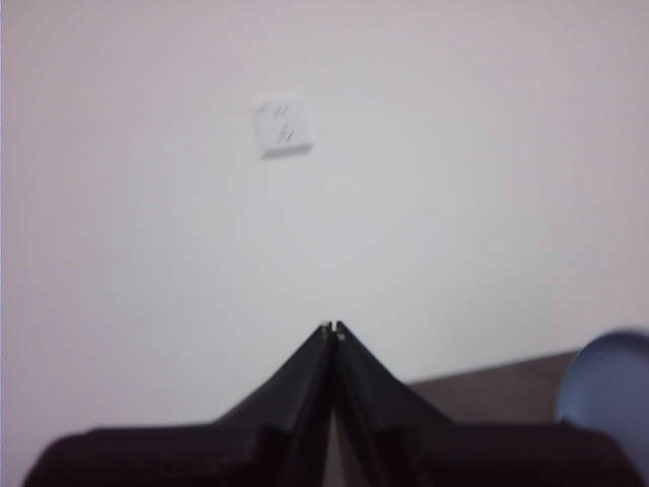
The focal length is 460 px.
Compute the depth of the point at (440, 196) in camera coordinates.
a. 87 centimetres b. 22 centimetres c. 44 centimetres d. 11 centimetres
a
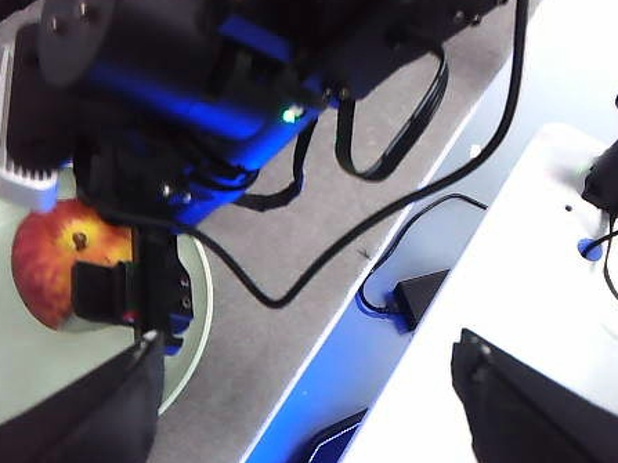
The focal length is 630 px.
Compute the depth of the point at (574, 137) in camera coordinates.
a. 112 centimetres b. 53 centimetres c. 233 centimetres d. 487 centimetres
b
